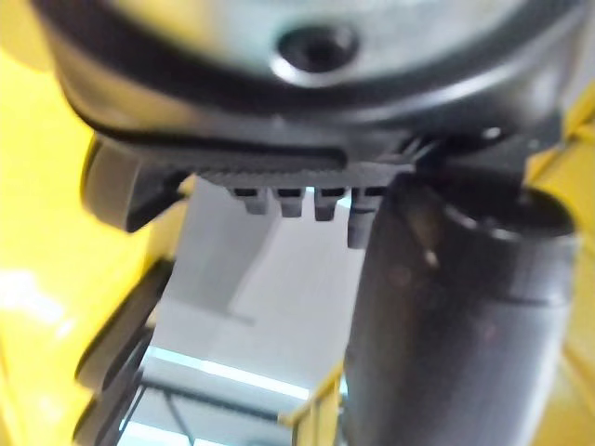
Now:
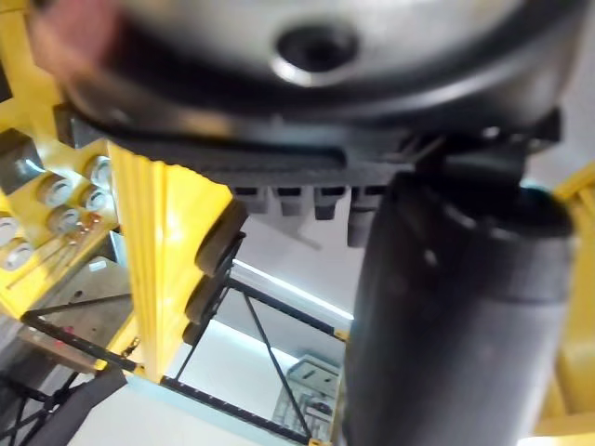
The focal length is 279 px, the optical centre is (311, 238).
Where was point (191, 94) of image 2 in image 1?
on the gripper
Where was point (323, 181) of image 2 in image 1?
on the gripper
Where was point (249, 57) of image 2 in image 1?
moved
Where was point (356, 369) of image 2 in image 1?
on the gripper
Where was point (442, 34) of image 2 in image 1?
moved
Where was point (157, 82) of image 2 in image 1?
on the gripper
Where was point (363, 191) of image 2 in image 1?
on the gripper
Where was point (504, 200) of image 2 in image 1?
on the gripper
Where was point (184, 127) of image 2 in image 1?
on the gripper
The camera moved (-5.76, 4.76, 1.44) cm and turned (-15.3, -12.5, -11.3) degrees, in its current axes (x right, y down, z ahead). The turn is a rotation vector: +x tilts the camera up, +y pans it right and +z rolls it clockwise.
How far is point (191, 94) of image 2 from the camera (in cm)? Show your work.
Same point in image 1: it moves with the camera, so can't triangulate
Depth by eye ≈ 4.9 cm
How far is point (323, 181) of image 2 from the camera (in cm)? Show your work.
Same point in image 1: it moves with the camera, so can't triangulate
Depth by eye ≈ 7.6 cm
